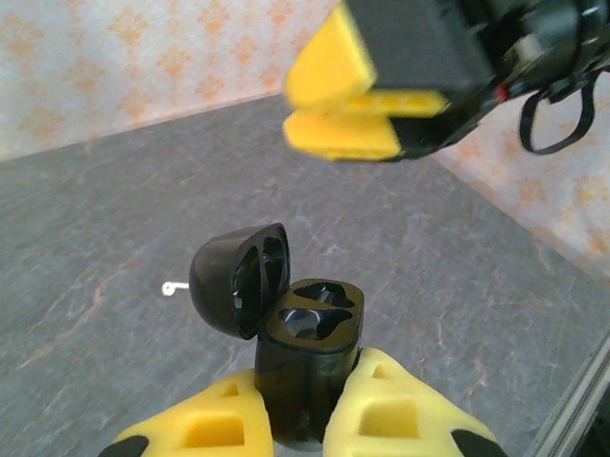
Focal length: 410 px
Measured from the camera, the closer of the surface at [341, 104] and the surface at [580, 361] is the surface at [341, 104].
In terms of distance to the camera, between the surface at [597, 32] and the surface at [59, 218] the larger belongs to the surface at [59, 218].
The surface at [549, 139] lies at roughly 0.708 m from the camera.
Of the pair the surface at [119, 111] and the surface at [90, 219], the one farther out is the surface at [119, 111].
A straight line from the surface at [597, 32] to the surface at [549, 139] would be 0.598 m long.
